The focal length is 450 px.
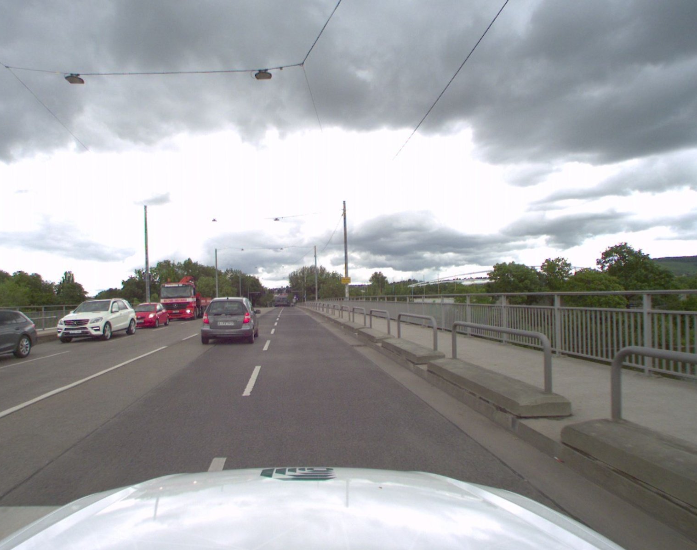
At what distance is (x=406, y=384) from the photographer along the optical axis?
791cm

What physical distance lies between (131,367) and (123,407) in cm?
380

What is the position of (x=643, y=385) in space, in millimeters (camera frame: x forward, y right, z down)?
(6875, 4127, 1567)

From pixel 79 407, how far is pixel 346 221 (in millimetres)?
39695

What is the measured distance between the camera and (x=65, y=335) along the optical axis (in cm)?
1624

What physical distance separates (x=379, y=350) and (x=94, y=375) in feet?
23.7

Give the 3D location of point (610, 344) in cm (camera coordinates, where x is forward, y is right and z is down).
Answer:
(820, 439, 118)

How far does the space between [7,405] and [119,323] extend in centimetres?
1345

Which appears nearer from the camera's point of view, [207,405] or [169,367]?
[207,405]

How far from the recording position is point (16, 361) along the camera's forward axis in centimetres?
1152

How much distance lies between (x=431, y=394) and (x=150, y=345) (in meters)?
11.0

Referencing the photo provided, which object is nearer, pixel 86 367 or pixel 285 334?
pixel 86 367

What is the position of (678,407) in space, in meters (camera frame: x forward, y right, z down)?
(5.65, 3.77, 1.53)

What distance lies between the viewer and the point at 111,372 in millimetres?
8754

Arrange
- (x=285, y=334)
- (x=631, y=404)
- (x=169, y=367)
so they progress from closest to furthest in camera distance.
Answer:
(x=631, y=404)
(x=169, y=367)
(x=285, y=334)

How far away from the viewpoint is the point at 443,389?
742cm

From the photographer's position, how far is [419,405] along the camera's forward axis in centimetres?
657

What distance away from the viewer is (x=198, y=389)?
7279 millimetres

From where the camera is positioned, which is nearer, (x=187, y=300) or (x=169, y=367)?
(x=169, y=367)

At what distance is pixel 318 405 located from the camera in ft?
21.0

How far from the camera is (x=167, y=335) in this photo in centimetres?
1881

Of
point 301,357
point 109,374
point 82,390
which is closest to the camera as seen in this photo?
point 82,390

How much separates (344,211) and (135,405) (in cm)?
3982
